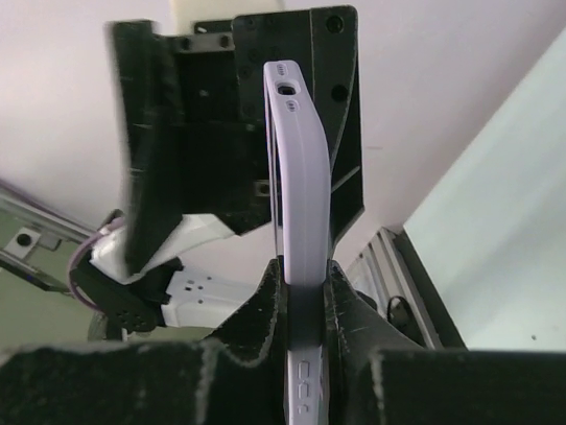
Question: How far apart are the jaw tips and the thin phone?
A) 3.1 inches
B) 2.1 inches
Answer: B)

